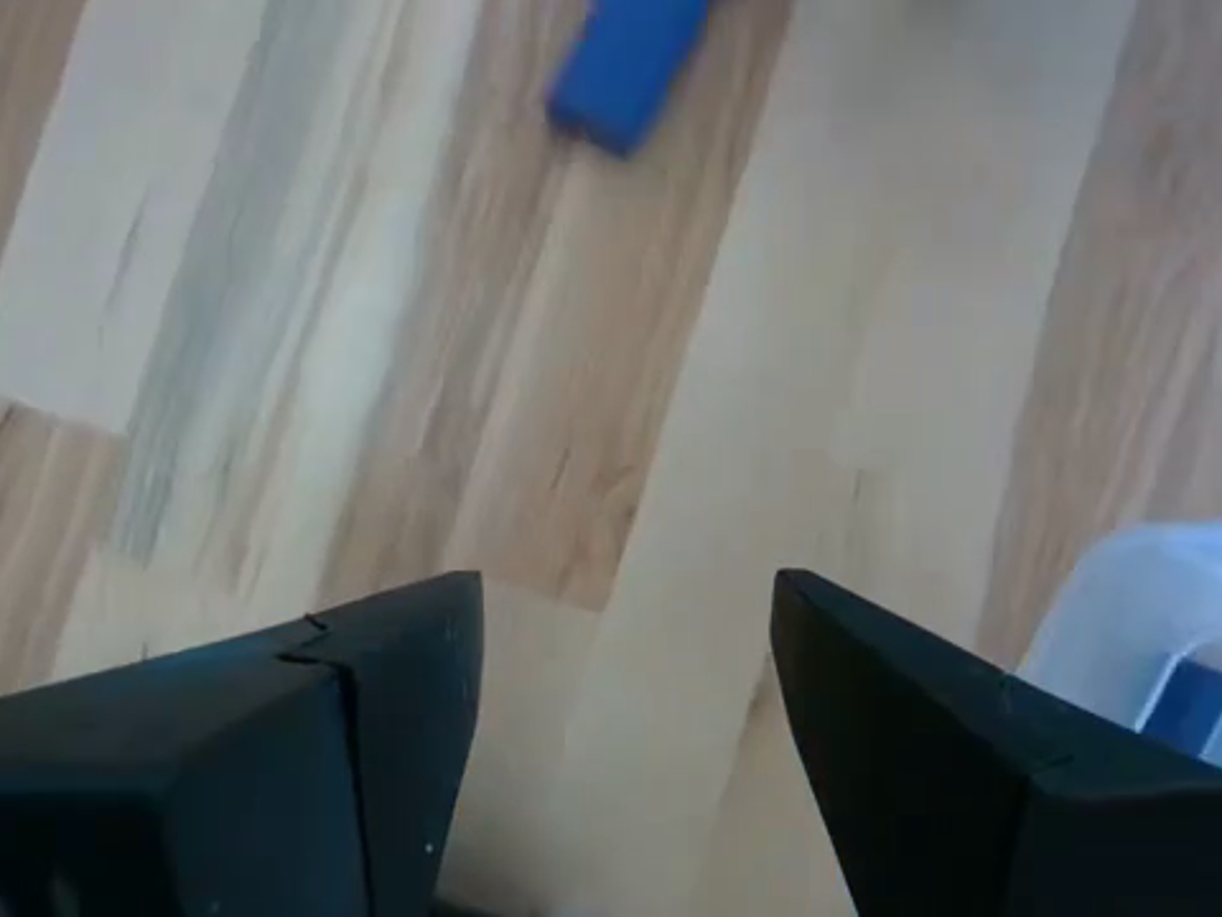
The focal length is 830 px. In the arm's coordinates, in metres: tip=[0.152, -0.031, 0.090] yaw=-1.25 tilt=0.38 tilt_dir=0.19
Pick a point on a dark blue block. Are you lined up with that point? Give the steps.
Dark blue block: pixel (614, 67)
Where the gripper would land: (573, 553)
Offset right in the picture ≈ 0.011 m
Offset up in the picture ≈ 0.124 m
Picture right, in the arm's axes = (cos(yaw), sin(yaw)) = (cos(-1.25), sin(-1.25)) = (0.315, -0.949)
Picture up, in the arm's axes = (-sin(yaw), cos(yaw)) = (0.949, 0.315)
Move = offset right × picture right + offset up × picture up = 0.011 × (0.315, -0.949) + 0.124 × (0.949, 0.315) = (0.121, 0.029) m
Goal = tip + move = (0.152, -0.031) + (0.121, 0.029) = (0.273, -0.002) m
Distance to move = √(0.121² + 0.029²) = 0.124 m
Lined up (within 0.02 m)? 0.124 ≥ 0.02, so no
